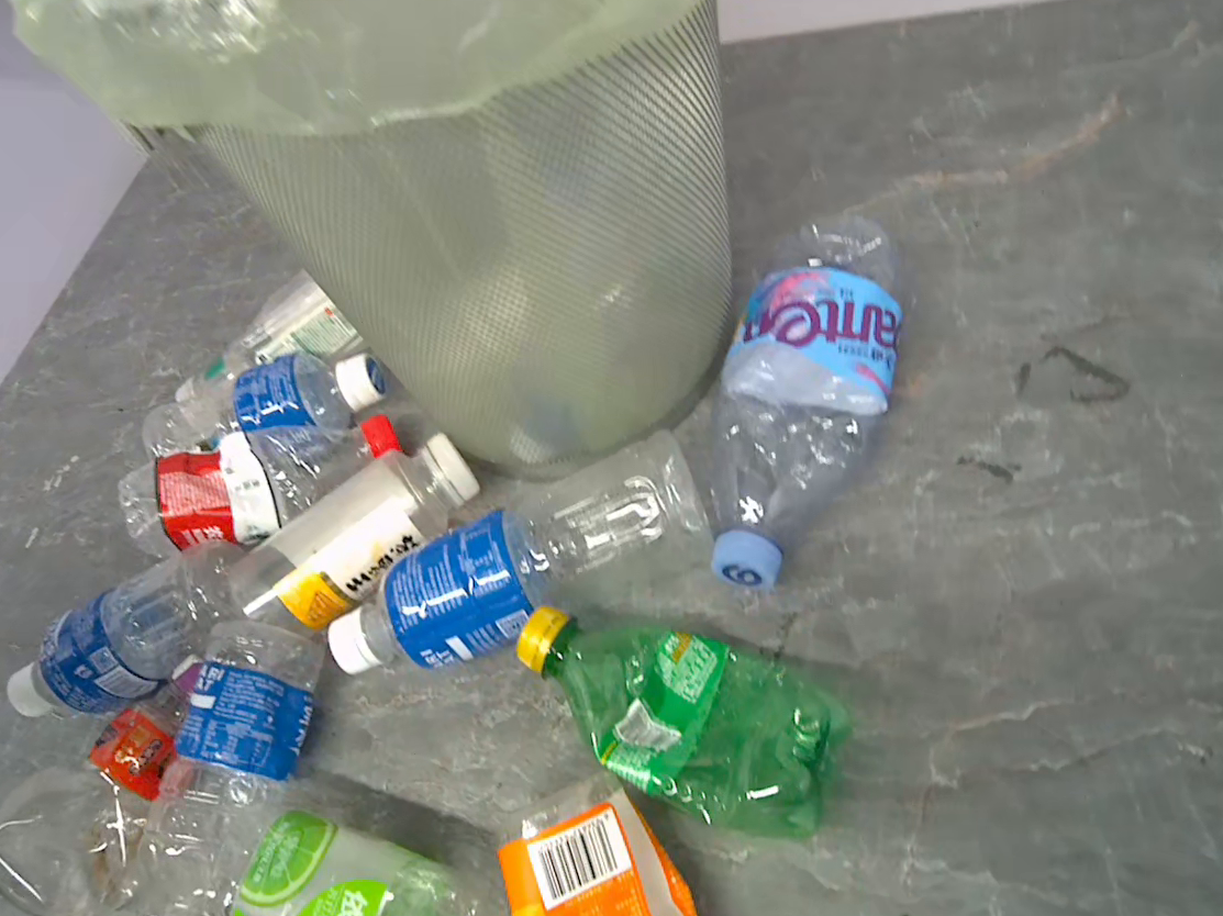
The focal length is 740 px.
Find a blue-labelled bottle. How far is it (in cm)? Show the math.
Location: (610, 527)
Edges: (333, 655), (697, 488)
Apparent size = √((697 - 333)² + (655 - 488)²) = 400 px
Actual size ≈ 21.0 cm
Distance from the camera = focal length · actual size / apparent size = 740 · 21.0 / 400 = 38.9 cm
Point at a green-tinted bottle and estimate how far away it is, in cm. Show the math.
Location: (705, 724)
Edges: (648, 794), (700, 637)
Apparent size = √((700 - 648)² + (794 - 637)²) = 165 px
Actual size ≈ 7.7 cm
Distance from the camera = focal length · actual size / apparent size = 740 · 7.7 / 165 = 34.5 cm
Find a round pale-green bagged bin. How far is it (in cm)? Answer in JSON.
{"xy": [449, 98], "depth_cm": 22.9}
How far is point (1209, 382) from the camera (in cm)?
35.9
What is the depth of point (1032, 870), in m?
0.299
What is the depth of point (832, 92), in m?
0.522
